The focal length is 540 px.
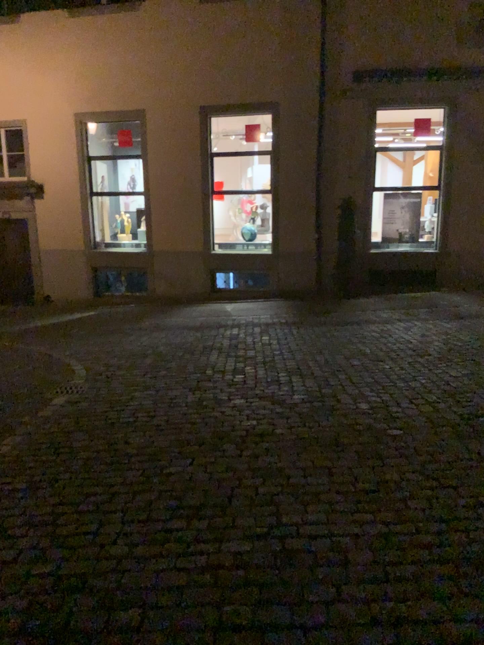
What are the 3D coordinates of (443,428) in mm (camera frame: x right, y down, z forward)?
(1543, 860, 4109)

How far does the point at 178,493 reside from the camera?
3.32 m

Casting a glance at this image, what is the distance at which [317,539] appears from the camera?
2729 mm

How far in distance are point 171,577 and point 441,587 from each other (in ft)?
3.91

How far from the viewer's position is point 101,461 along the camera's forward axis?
3889 millimetres

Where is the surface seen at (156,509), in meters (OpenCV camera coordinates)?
(-0.49, 1.13, 3.14)

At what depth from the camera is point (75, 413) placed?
4.98 meters

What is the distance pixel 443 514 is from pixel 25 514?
7.76 feet

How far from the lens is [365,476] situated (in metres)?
3.41

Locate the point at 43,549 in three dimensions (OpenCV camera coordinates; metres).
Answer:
(-1.02, 1.20, 2.78)

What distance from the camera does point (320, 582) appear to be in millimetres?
2395

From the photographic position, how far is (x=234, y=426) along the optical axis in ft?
14.7

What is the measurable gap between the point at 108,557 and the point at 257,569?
753mm

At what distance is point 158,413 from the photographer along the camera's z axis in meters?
4.90

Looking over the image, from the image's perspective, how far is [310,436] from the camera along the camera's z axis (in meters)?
4.15

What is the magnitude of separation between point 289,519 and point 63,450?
2009mm
